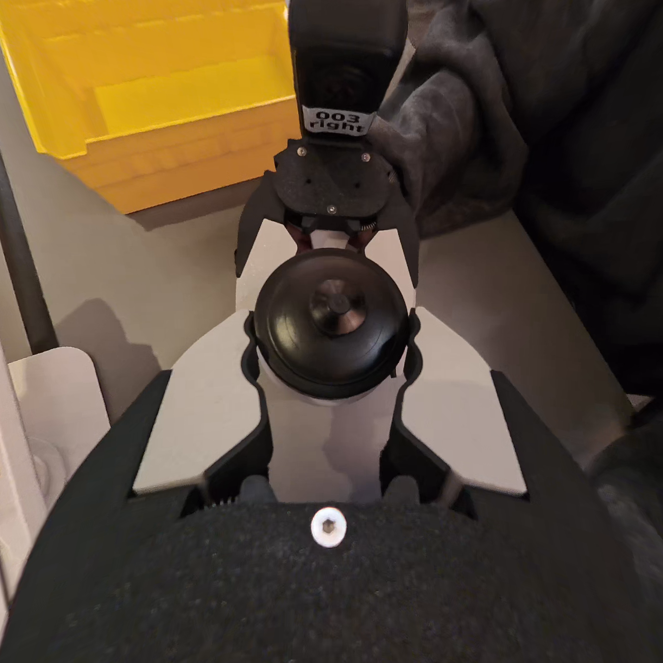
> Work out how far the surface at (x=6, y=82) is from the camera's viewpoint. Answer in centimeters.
34.7
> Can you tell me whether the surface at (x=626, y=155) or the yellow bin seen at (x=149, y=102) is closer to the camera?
surface at (x=626, y=155)
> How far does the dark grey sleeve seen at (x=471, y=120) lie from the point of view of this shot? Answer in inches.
12.4
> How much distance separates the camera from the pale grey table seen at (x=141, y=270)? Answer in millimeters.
318
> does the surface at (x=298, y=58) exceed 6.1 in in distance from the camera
No
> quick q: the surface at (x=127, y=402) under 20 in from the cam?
Yes
